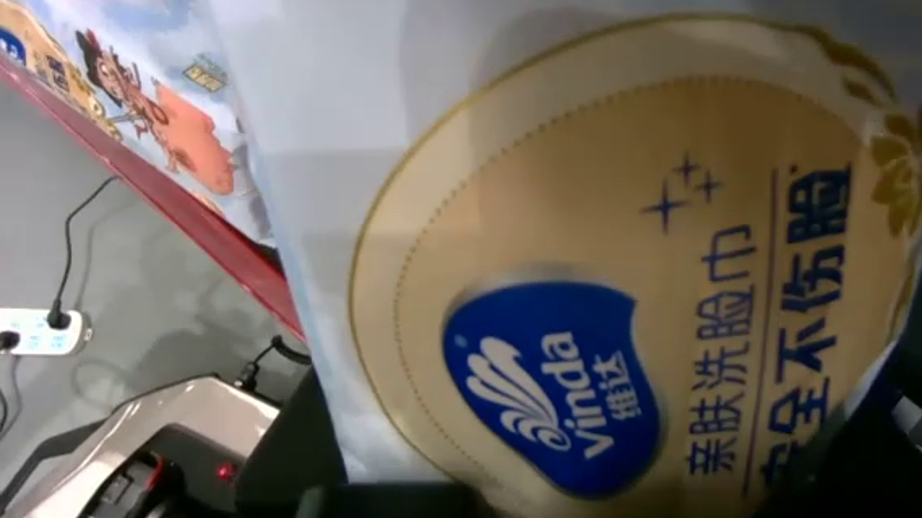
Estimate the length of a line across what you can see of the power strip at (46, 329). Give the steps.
True size: about 9.4 cm
Opposite edges: (46, 309), (46, 354)
Size in pixels = 354 - 309 = 45 px
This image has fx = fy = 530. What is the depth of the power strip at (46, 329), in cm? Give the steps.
Depth = focal length * true size / size in pixels = 530 * 9.4 / 45 = 110.7 cm
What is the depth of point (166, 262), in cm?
116.0
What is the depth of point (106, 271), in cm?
113.8
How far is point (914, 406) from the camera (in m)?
0.31
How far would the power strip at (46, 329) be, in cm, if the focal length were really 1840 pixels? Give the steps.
Depth = focal length * true size / size in pixels = 1840 * 9.4 / 45 = 384.4 cm
